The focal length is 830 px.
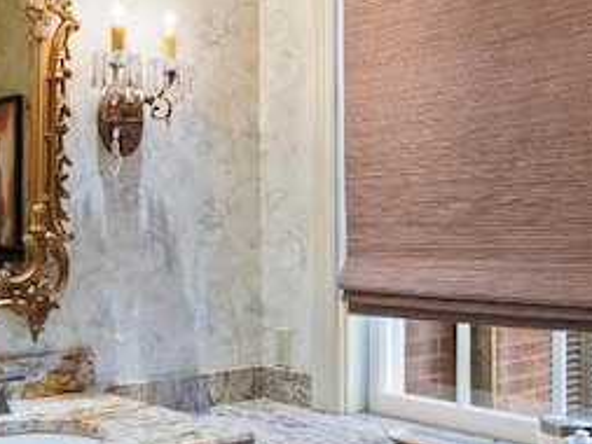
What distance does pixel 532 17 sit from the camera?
179cm

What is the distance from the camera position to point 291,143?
228 cm

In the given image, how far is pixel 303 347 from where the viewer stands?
7.37 ft

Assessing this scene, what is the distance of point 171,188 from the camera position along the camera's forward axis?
7.00ft

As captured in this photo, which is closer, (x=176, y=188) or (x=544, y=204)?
(x=544, y=204)

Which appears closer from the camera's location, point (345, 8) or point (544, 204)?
point (544, 204)

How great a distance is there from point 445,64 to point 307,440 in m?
0.91

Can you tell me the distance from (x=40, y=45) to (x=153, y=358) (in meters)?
0.82

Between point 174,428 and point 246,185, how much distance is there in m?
0.86

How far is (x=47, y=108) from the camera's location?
1.84m

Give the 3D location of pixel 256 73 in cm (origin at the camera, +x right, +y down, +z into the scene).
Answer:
(-12, -42, 236)

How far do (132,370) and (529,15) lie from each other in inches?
48.1

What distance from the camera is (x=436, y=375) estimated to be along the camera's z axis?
2.11 m

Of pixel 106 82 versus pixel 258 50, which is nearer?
pixel 106 82

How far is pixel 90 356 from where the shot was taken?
6.36 feet

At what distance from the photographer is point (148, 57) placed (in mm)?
2070

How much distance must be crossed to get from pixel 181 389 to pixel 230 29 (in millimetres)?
990

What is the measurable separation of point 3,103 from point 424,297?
3.45 feet

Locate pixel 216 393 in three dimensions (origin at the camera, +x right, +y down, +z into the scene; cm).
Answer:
(-22, 46, 221)

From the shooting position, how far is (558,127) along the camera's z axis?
1.75 meters

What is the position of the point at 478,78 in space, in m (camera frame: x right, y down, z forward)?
(0.39, -0.31, 1.87)
